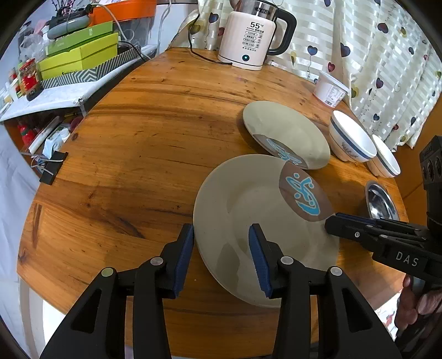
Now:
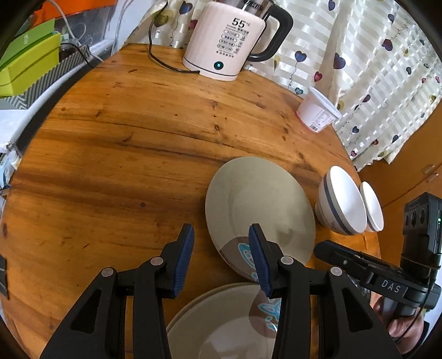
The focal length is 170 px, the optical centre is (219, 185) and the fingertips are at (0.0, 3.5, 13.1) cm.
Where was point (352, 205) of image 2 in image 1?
[362, 139]
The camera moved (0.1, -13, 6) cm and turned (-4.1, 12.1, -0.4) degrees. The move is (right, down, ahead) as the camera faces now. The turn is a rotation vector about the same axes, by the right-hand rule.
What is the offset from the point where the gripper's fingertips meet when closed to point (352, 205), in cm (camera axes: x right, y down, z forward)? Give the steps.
Match in image 1: (362, 139)
Lens distortion: too large to triangulate
Estimated depth ≈ 22.6 cm
Right of the camera ≈ 22.9 cm
Down from the camera ≈ 3.5 cm
Offset = (right, down, depth) - fingertips = (22.9, 3.5, 22.6) - (0.0, 3.5, 13.1) = (22.9, 0.0, 9.5) cm
If I closed now, would that point be between the fingertips? no
